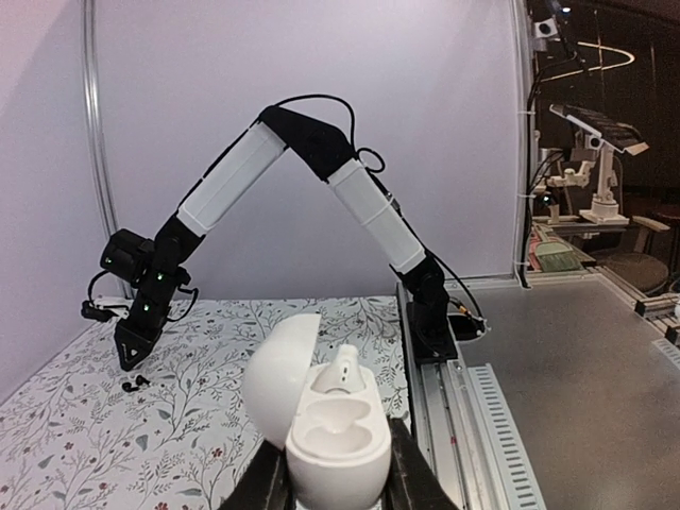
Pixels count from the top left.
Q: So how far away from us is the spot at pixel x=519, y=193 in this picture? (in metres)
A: It's 0.72 m away.
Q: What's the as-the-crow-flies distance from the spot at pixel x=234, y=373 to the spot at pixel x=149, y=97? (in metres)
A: Roughly 0.67 m in a straight line.
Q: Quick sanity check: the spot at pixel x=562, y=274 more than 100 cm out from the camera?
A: no
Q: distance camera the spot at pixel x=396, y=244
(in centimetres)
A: Somewhere near 53 cm.
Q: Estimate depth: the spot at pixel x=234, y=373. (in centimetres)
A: The spot at pixel x=234, y=373 sits about 55 cm away.
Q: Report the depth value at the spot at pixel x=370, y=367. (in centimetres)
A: Looks like 55 cm.
